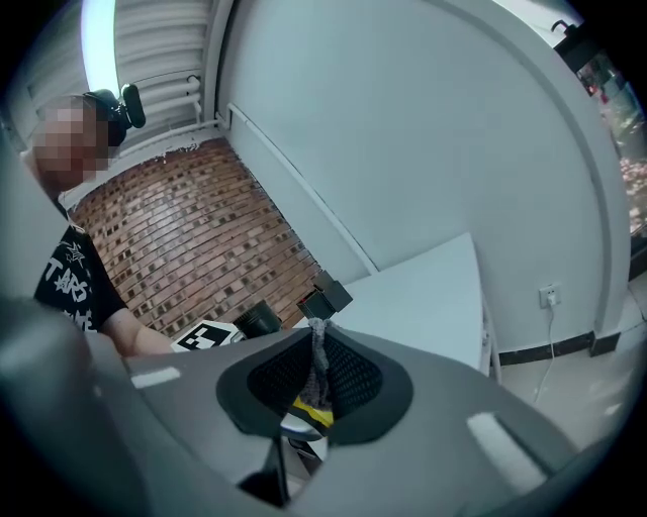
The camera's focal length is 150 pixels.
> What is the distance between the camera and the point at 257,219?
0.945 metres.
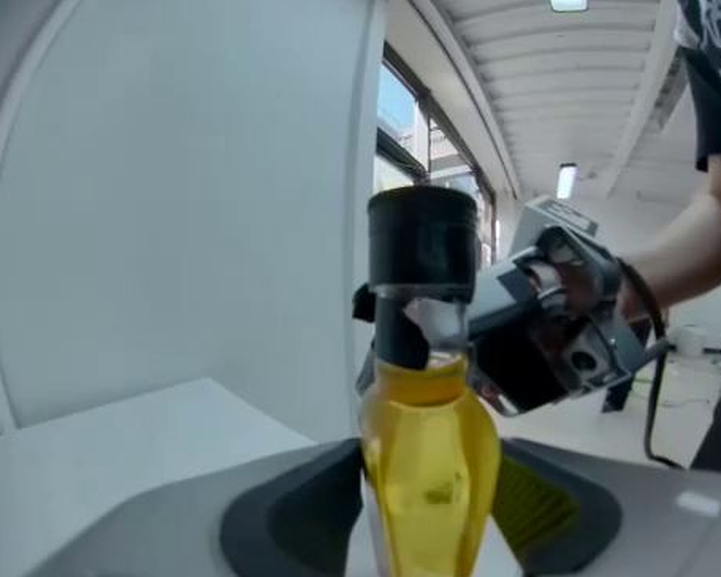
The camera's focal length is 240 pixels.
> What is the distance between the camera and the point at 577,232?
0.118 metres.
